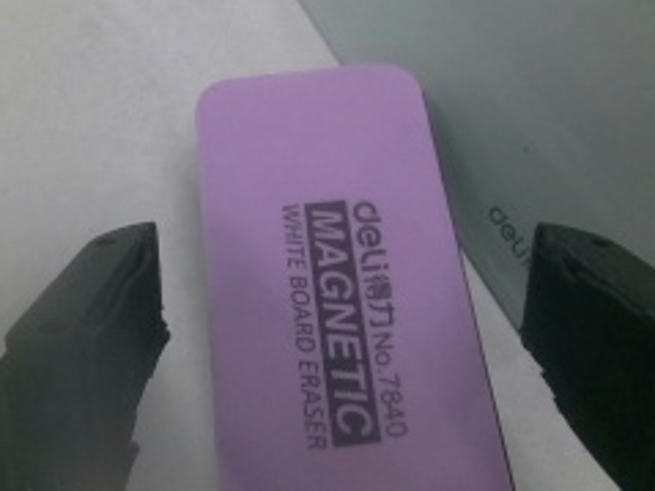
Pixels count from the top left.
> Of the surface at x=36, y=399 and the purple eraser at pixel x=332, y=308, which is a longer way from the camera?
The purple eraser at pixel x=332, y=308.
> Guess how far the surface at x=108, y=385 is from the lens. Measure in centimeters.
Approximately 7.1 centimeters.
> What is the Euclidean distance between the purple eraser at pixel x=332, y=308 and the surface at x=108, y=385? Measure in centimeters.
Approximately 4.9 centimeters.
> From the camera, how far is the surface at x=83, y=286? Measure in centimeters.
Approximately 7.6 centimeters.
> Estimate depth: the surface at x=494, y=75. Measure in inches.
Approximately 5.0 inches.
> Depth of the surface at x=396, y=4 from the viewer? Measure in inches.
Approximately 5.6 inches.
